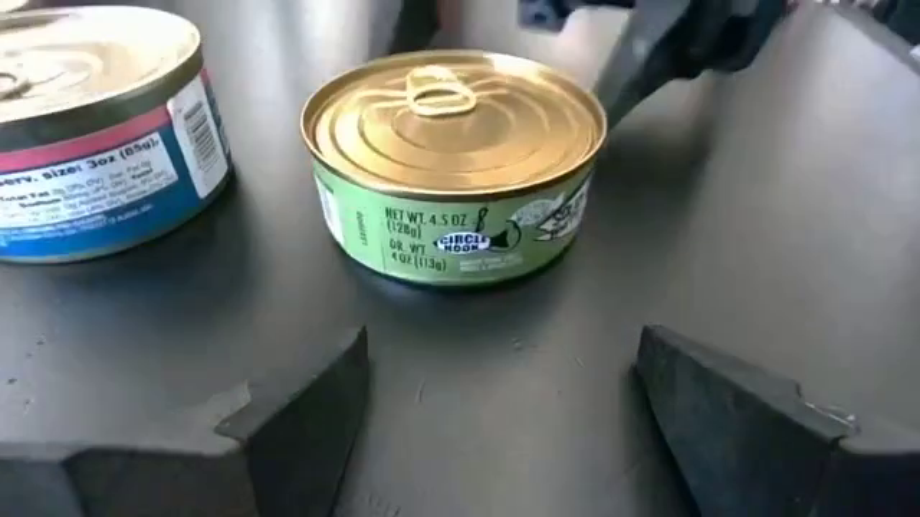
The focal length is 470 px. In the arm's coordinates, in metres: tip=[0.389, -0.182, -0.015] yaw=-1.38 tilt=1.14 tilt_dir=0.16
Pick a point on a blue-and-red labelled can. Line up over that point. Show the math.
Blue-and-red labelled can: pixel (86, 129)
Going straight down, the gripper lands at: (504, 354)
Offset right in the picture ≈ -0.108 m
Offset up in the picture ≈ 0.042 m
Picture right, in the arm's axes = (cos(yaw), sin(yaw)) = (cos(-1.38), sin(-1.38)) = (0.190, -0.982)
Picture up, in the arm's axes = (-sin(yaw), cos(yaw)) = (0.982, 0.190)
Move = offset right · picture right + offset up · picture up = -0.108 · (0.190, -0.982) + 0.042 · (0.982, 0.190) = (0.021, 0.114) m
Target = tip + move = (0.389, -0.182) + (0.021, 0.114) = (0.410, -0.068) m
Distance to move = √(0.021² + 0.114²) = 0.116 m
Lined up to begin with (within 0.02 m)? 0.116 ≥ 0.02, so no
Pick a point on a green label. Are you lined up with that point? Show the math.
Green label: pixel (453, 240)
Going straight down, the gripper lands at: (504, 354)
Offset right in the picture ≈ -0.013 m
Offset up in the picture ≈ 0.022 m
Picture right, in the arm's axes = (cos(yaw), sin(yaw)) = (cos(-1.38), sin(-1.38)) = (0.190, -0.982)
Picture up, in the arm's axes = (-sin(yaw), cos(yaw)) = (0.982, 0.190)
Move = offset right · picture right + offset up · picture up = -0.013 · (0.190, -0.982) + 0.022 · (0.982, 0.190) = (0.019, 0.017) m
Target = tip + move = (0.389, -0.182) + (0.019, 0.017) = (0.408, -0.165) m
Distance to move = √(0.019² + 0.017²) = 0.025 m
Lined up (within 0.02 m)? 0.025 ≥ 0.02, so no
